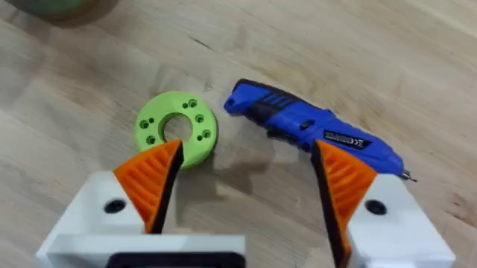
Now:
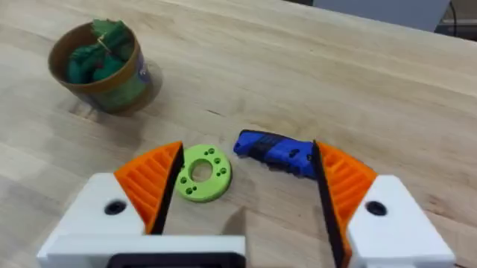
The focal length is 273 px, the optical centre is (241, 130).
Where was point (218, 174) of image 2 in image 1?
[199, 137]
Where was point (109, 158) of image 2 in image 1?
[45, 90]
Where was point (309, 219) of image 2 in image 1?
[307, 207]
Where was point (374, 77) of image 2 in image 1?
[428, 26]
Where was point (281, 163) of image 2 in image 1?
[286, 135]
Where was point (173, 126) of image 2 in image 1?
[141, 57]
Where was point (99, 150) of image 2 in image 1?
[31, 76]
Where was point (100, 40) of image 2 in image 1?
out of view
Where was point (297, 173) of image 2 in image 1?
[303, 148]
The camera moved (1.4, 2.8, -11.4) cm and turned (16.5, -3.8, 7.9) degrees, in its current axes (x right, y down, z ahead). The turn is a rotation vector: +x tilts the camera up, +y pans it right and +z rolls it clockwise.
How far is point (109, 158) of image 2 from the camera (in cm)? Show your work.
In image 1: (45, 90)
Lens distortion: small
With the camera's turn undone = (45, 90) rotated by (-16.5, 3.8, -7.9) degrees = (71, 194)
Parallax in x = 71 − 109 = -38 px
Pixels from centre = 71 − 241 = -170 px
Depth = (focal length × move right − pixels from centre × move ahead) / parallax = (273 × 1.4 − (-170) × (-11.4)) / (-38) = (382.2 − 1938) / (-38) = -1555.8 / (-38) = 40.9 cm
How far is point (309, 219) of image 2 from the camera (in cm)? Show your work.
In image 1: (307, 207)
Lens distortion: small
With the camera's turn undone = (307, 207) rotated by (-16.5, 3.8, -7.9) degrees = (354, 291)
Parallax in y = 291 − 219 = 72 px
Pixels from centre = 291 − 130 = 161 px
Depth = (focal length × move down − pixels from centre × move ahead) / parallax = (273 × 2.8 − 161 × (-11.4)) / 72 = (764.4 − (-1835.4)) / 72 = 2599.8 / 72 = 36.1 cm
